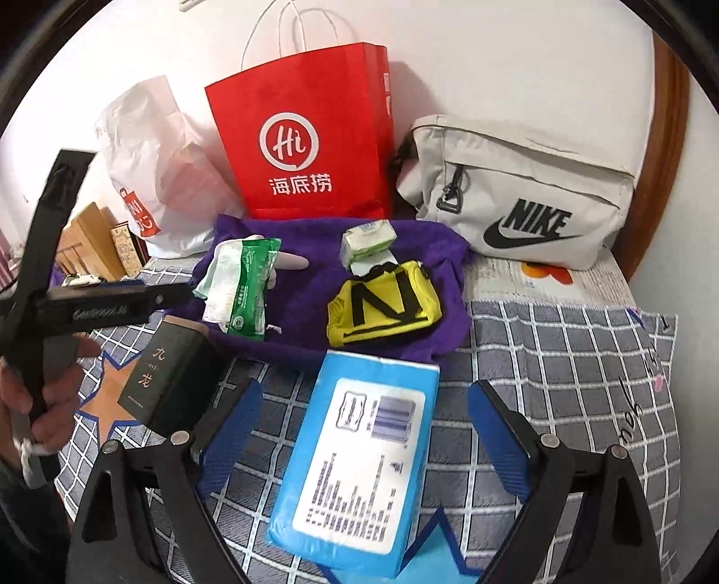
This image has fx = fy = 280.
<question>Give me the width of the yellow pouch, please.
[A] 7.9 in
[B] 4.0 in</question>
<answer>B</answer>
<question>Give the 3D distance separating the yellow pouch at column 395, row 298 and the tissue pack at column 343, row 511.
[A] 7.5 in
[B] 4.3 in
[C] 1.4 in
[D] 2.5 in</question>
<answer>A</answer>
